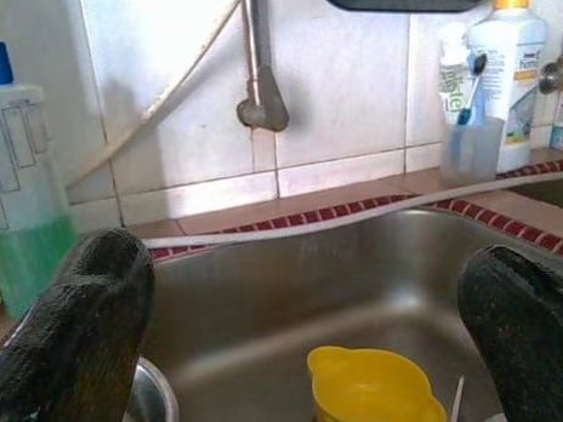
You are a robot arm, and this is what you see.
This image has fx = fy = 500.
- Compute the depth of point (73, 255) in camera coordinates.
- Point (73, 255) sits 3.4 inches from the camera.
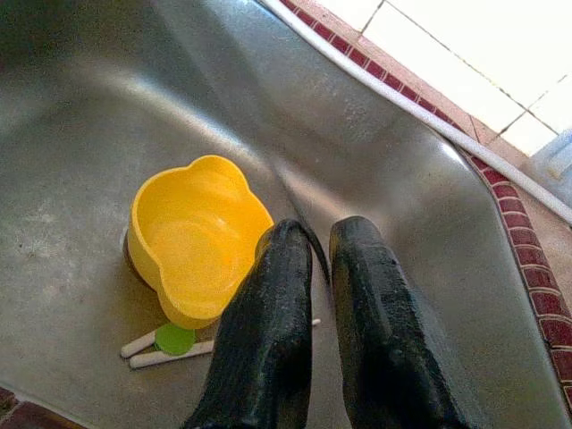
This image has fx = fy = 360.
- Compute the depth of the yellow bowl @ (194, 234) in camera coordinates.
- The yellow bowl @ (194, 234) sits 11.1 inches from the camera.
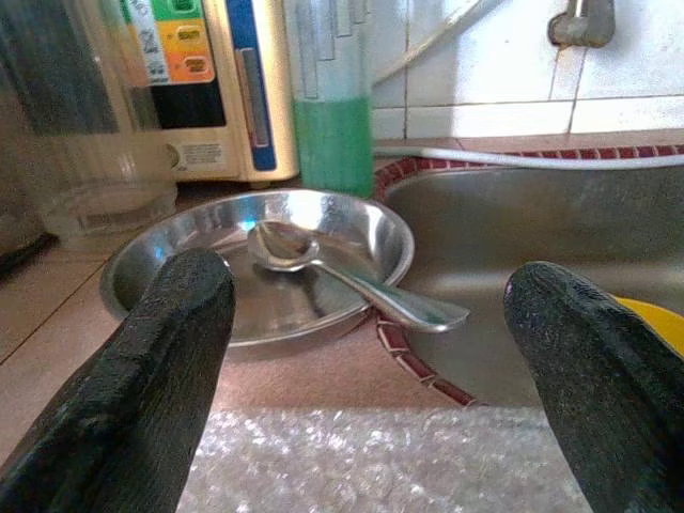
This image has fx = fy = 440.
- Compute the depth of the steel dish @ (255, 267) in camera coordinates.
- The steel dish @ (255, 267) sits 10.4 inches from the camera.
